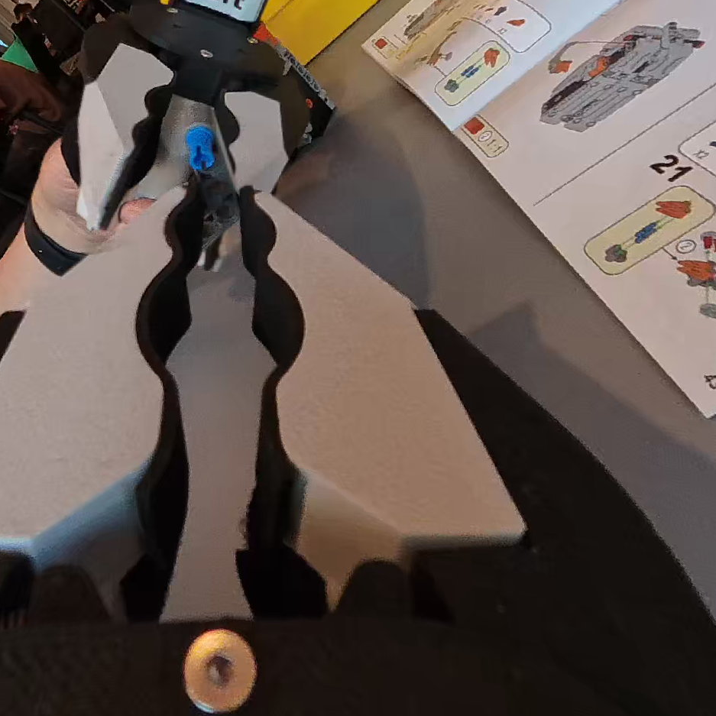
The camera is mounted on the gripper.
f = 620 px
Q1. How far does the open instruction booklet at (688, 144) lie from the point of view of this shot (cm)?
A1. 22.0 cm from the camera.

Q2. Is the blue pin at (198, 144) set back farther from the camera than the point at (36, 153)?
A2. No

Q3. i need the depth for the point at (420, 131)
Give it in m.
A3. About 0.326 m.

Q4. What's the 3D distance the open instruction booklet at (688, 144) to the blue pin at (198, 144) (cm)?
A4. Roughly 16.7 cm in a straight line.

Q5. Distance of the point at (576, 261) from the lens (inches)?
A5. Around 8.8 in.

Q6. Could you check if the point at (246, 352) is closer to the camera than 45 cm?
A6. Yes

